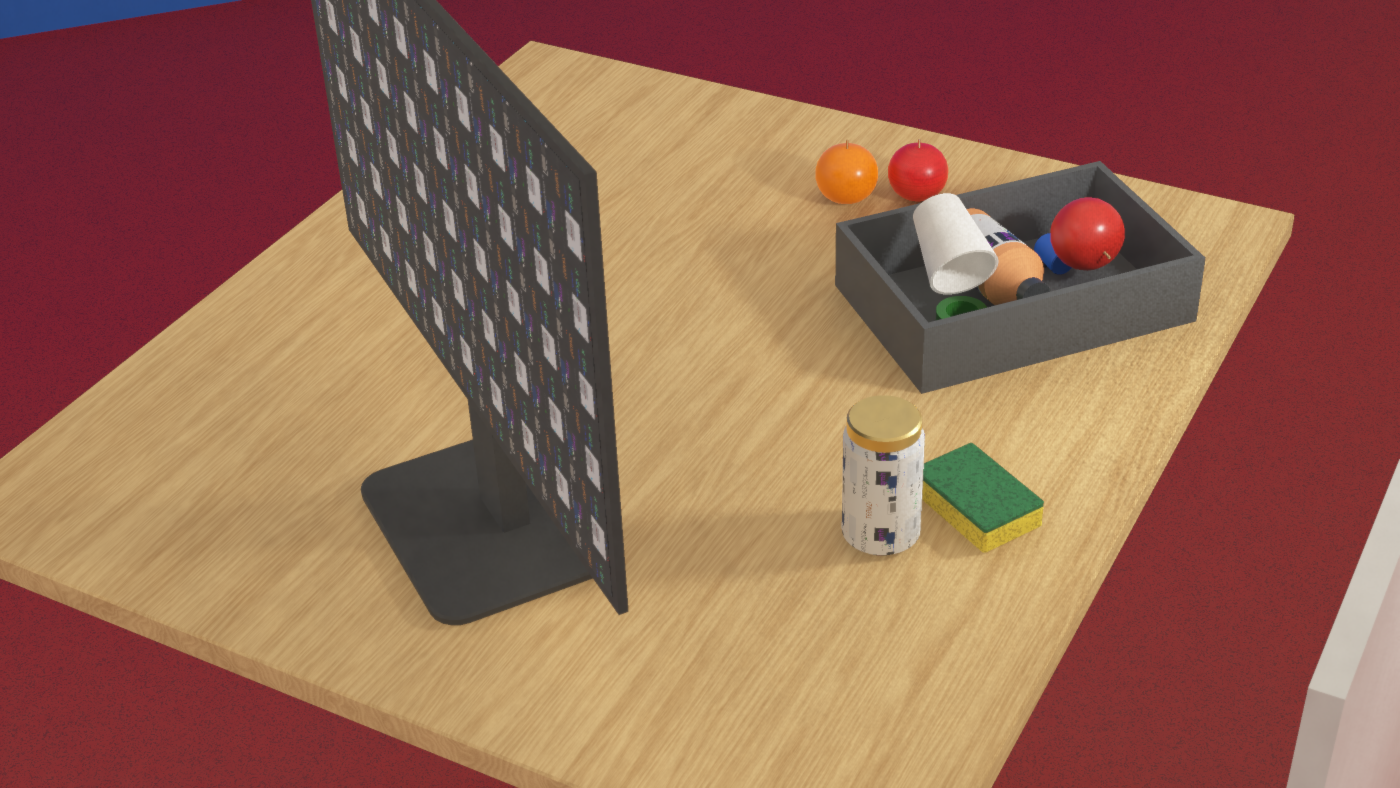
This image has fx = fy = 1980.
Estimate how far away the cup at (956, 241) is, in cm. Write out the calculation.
Physical span ≈ 9.6 cm
Opposite edges: (944, 194), (968, 289)
Apparent span = √((968 - 944)² + (289 - 194)²) = 98 px
Depth = focal length × physical span / apparent span = 1980 × 9.6 / 98 = 194.0 cm
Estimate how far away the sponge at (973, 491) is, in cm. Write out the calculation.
Physical span ≈ 10.5 cm
Opposite edges: (935, 458), (1022, 534)
Apparent span = √((1022 - 935)² + (534 - 458)²) = 116 px
Depth = focal length × physical span / apparent span = 1980 × 10.5 / 116 = 179.2 cm
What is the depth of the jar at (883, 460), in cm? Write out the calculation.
Physical span ≈ 13.8 cm
Opposite edges: (881, 555), (885, 395)
Apparent span = √((885 - 881)² + (555 - 395)²) = 160 px
Depth = focal length × physical span / apparent span = 1980 × 13.8 / 160 = 170.8 cm
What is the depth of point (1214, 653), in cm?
259.7
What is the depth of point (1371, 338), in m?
3.144
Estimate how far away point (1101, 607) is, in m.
2.673
